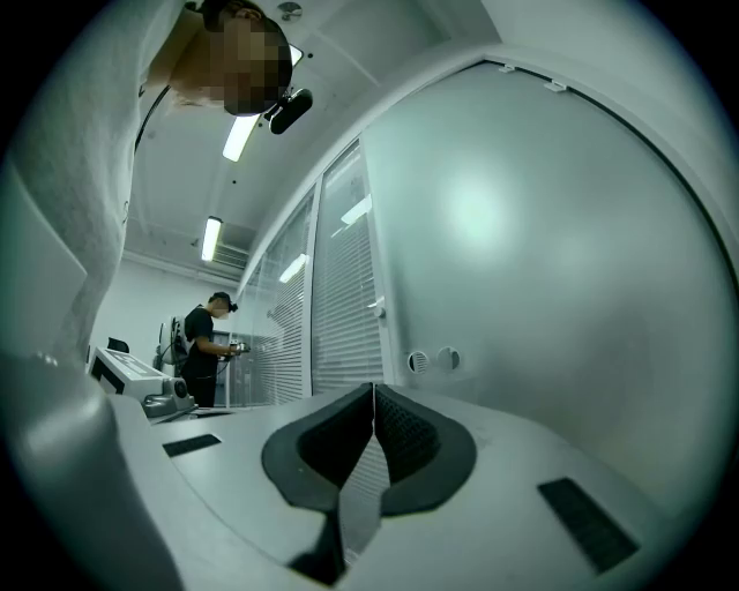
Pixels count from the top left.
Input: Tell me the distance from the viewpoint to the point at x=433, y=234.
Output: 41.0cm.
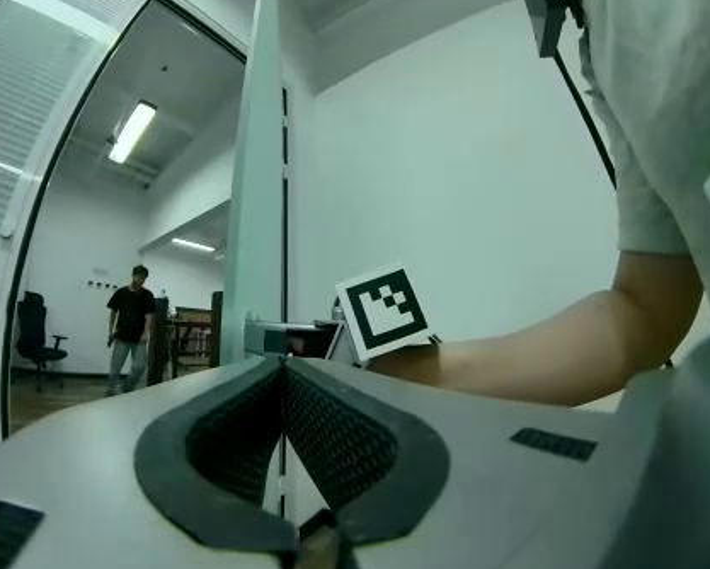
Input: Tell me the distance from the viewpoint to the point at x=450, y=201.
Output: 102.2cm.
